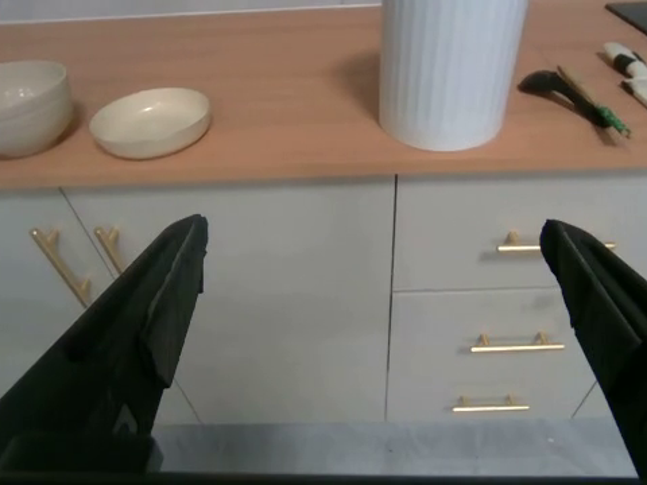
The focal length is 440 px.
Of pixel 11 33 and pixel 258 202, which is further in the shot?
pixel 11 33

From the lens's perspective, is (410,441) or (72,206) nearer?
(72,206)

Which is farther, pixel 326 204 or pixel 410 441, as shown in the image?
pixel 410 441

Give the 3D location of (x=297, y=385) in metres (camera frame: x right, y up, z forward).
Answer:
(-0.043, -0.239, 0.738)

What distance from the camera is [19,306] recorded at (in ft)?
1.989

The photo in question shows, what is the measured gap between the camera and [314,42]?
0.672 m

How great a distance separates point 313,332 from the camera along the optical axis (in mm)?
627

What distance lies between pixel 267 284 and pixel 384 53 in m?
0.301

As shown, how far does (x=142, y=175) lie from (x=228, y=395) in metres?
0.481

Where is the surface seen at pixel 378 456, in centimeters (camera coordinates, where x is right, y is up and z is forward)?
(10.8, -42.1, 86.5)

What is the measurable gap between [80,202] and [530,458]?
34.81 inches

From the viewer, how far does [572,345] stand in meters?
0.652

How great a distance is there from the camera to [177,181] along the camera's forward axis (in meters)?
0.424

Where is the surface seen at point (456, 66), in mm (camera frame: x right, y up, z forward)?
(110, 145, 358)

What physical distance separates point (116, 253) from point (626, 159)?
1.796 ft

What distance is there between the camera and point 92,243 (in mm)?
517

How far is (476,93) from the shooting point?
0.374 meters

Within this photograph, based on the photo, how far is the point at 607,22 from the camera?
64.7cm

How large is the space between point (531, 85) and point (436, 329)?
33.6 centimetres

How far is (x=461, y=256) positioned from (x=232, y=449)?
65.8 cm

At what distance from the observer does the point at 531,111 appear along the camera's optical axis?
465 mm
